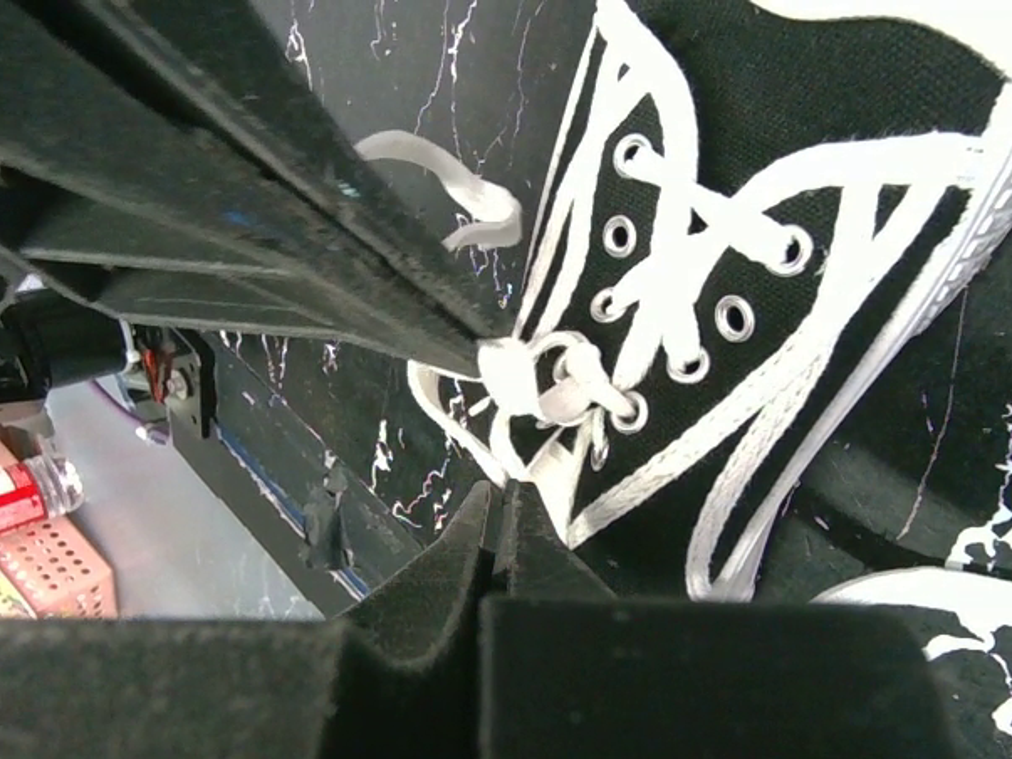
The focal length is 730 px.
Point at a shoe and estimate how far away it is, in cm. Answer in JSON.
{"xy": [809, 143], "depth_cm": 12.4}
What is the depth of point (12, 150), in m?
0.085
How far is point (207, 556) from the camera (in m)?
0.539
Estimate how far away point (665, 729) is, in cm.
3.0
